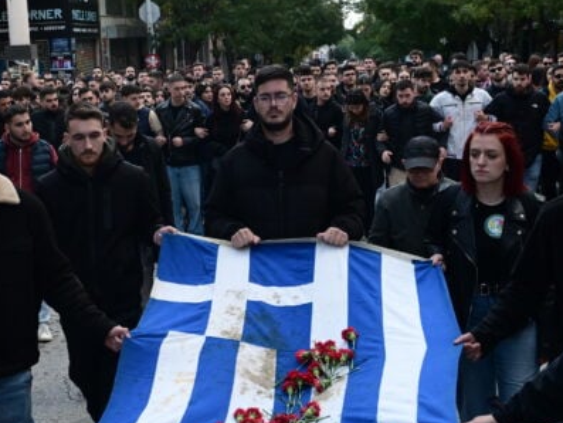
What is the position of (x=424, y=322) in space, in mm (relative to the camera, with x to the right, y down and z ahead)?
(663, 518, 5320)

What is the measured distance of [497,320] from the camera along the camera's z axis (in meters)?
4.56

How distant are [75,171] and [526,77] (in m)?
8.09

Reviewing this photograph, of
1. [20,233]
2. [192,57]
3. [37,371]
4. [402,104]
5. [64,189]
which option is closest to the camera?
[20,233]

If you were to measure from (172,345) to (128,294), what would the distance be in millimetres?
677

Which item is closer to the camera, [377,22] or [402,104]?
[402,104]

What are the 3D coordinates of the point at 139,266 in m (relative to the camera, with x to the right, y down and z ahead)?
(-0.77, 0.29, 6.09)

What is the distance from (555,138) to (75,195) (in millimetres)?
8662

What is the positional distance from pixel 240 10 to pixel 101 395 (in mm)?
41276

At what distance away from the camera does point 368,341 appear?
5.30 m

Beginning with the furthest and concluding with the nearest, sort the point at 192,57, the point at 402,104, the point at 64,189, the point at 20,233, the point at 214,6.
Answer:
the point at 192,57 → the point at 214,6 → the point at 402,104 → the point at 64,189 → the point at 20,233

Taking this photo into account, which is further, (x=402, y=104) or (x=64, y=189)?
(x=402, y=104)

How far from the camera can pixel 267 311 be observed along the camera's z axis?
18.3 feet

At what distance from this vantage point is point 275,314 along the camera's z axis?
555 centimetres

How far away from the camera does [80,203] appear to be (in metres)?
5.83

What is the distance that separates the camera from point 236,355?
5335 millimetres

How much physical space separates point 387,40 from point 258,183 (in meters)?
46.2

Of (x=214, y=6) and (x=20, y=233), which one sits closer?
(x=20, y=233)

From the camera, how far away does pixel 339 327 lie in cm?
539

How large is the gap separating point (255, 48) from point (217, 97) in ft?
121

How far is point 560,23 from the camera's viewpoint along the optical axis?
144 ft

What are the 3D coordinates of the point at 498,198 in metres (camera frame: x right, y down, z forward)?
(1.07, -0.07, 5.70)

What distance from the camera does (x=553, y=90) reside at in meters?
16.7
